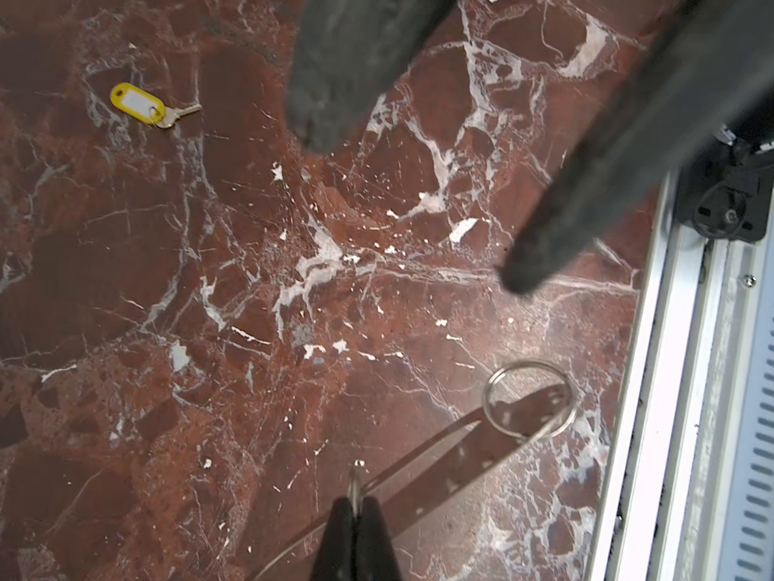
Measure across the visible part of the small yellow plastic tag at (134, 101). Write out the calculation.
Actual size ≈ 5.0 cm
Edges: (112, 90), (163, 116)
Apparent size = √((163 - 112)² + (116 - 90)²) = 57 px
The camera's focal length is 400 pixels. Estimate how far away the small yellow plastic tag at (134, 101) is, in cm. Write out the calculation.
Depth = focal length × actual size / apparent size = 400 × 5.0 / 57 = 35.1 cm
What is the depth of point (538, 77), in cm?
34.8
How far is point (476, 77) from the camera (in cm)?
34.7
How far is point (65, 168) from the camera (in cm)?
32.6
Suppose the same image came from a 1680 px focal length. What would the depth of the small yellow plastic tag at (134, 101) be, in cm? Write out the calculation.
Depth = focal length × actual size / apparent size = 1680 × 5.0 / 57 = 147.4 cm
